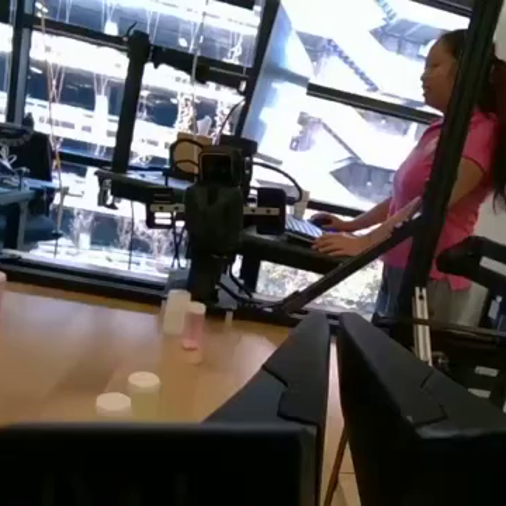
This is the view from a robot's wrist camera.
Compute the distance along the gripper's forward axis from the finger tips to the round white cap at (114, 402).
20.1 centimeters

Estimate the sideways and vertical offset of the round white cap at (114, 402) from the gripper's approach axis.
left by 15.2 centimeters, down by 17.6 centimeters

